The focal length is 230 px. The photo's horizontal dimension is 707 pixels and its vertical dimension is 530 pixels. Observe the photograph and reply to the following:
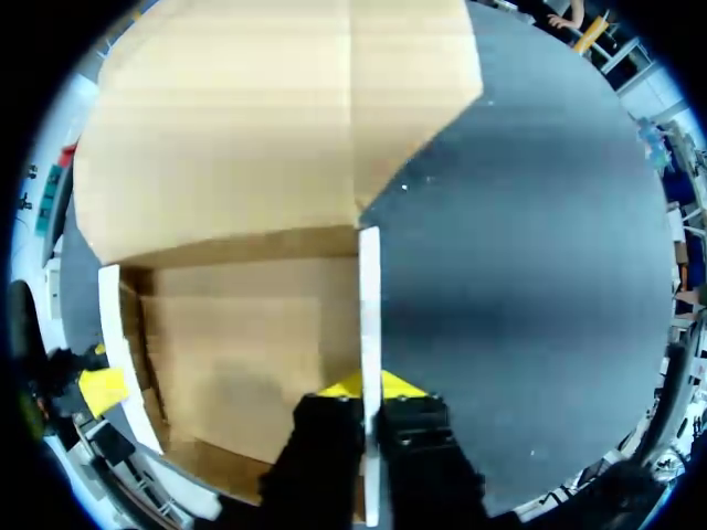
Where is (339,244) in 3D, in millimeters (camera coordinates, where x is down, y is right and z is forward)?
(-20, -15, 115)

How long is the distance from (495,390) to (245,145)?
0.705 feet

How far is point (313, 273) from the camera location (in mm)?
114

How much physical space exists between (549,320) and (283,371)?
0.155 m

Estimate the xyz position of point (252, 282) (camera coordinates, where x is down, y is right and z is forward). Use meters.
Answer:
(-0.001, -0.064, 0.115)

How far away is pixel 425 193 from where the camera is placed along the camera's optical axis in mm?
106

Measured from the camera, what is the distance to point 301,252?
116 millimetres

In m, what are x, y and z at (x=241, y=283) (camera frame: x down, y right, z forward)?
(0.000, -0.072, 0.115)

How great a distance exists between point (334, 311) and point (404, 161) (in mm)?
89

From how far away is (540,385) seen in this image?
0.350 feet

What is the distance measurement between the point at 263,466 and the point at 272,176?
0.645 ft

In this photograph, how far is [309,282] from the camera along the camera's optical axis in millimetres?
114

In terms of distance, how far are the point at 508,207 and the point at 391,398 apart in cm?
11.0

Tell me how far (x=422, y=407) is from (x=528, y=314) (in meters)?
0.082

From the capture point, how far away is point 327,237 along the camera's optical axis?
0.116m

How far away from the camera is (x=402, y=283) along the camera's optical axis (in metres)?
0.106

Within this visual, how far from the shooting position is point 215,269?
0.116 metres

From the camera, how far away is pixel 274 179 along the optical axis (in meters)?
0.118
